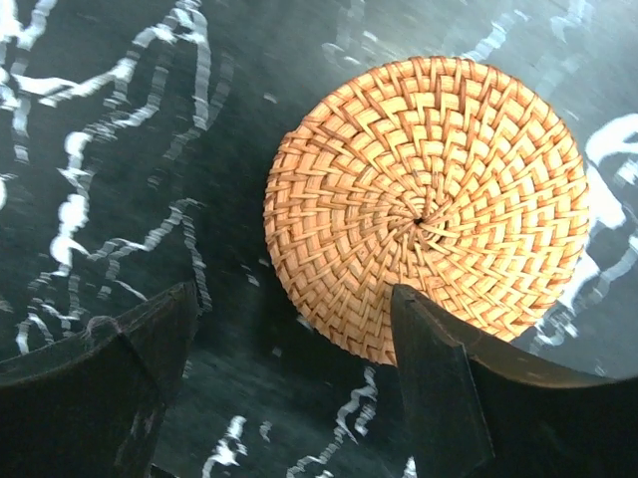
The woven coaster near <429, 203> sits 143 mm from the camera.
From the viewpoint of this photo, the point at <273, 341> is 169 mm away.
The point at <100, 317> sits 172 mm from the camera.
The point at <548, 374> is at a depth of 72 mm.
The actual distance between the point at <500, 381> and the woven coaster near <429, 203> is close to 84 mm.
Checking the point at <212, 134> against the point at <500, 381>, the one with less depth is the point at <500, 381>.
The camera sees the point at <180, 329> at a depth of 132 mm.
From the viewpoint of this photo, the point at <427, 206> is 143 mm away.
